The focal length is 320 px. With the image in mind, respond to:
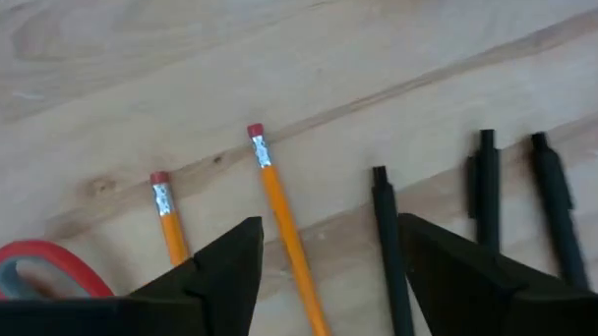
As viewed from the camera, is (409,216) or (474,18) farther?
(474,18)

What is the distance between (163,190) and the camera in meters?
0.154

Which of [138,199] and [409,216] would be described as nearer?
[409,216]

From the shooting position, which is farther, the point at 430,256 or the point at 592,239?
the point at 592,239

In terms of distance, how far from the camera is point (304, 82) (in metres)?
0.156

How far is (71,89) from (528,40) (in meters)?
0.227

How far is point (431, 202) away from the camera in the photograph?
0.164 m

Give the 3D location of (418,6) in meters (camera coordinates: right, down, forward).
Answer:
(0.059, -0.080, 0.157)

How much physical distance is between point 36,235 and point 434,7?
0.741ft

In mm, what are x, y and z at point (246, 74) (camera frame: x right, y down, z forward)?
(-26, -46, 155)

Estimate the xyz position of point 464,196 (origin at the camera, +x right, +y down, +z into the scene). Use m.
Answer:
(0.086, 0.015, 0.164)

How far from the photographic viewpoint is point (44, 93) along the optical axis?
150 millimetres

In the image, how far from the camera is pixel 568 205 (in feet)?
0.513

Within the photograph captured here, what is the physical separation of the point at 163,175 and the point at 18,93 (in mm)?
78

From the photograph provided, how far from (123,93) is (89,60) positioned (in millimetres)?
22

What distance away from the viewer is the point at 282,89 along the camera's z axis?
156 millimetres

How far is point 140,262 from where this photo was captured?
15.8 cm

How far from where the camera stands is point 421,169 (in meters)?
0.162

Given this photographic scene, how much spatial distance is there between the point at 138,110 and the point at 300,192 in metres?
0.088

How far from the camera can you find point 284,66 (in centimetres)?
15.5
